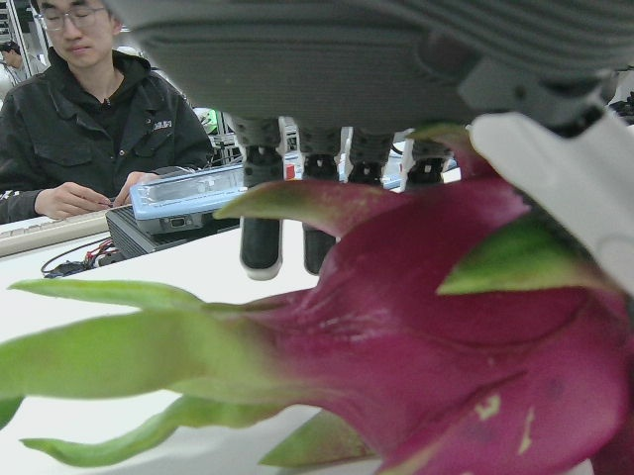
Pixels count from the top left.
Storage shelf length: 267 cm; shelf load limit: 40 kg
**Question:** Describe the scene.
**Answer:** A robotic hand with dark fingers is positioned over a pink dragon fruit with green scales on a white table. Behind it, a man in glasses and a dark jacket sits near a keyboard and a device with a light blue frame. Someone else is partly visible in the far background.

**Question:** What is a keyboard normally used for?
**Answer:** Typing on a computer

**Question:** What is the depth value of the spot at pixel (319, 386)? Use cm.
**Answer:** 9.6 cm

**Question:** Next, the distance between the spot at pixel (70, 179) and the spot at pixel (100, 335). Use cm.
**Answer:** 108.6 cm

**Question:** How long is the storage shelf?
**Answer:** 267 cm

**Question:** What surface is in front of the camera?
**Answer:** A white tabletop

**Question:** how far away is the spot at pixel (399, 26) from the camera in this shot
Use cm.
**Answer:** 7.2 cm

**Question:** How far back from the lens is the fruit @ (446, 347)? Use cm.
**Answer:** 8.8 cm

